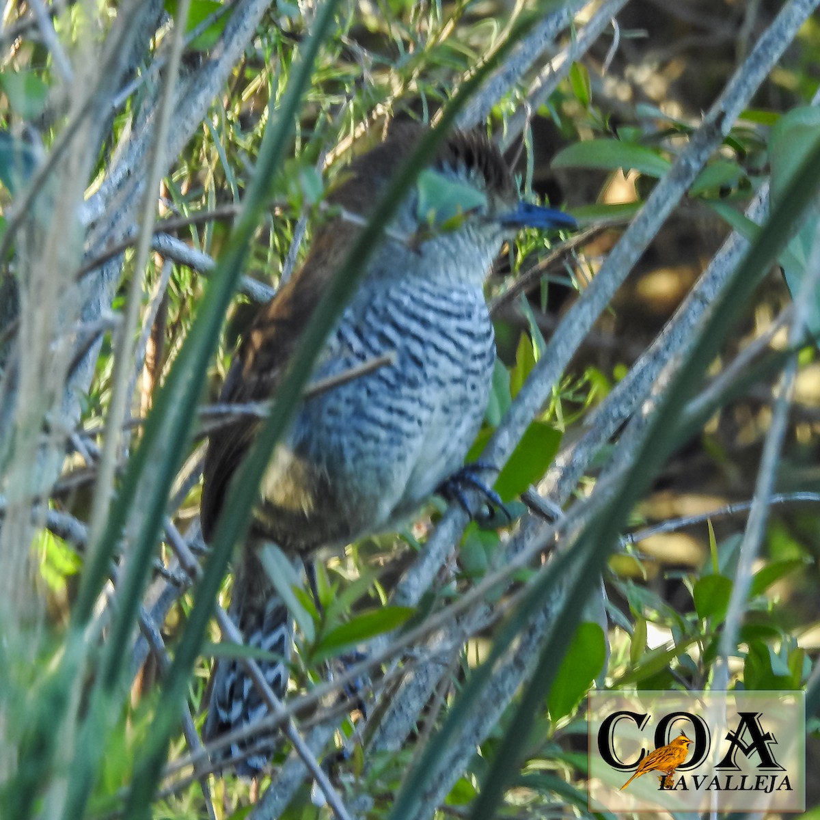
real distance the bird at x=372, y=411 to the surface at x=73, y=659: 152 mm.
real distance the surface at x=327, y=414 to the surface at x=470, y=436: 33 mm.
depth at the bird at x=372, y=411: 370 mm.
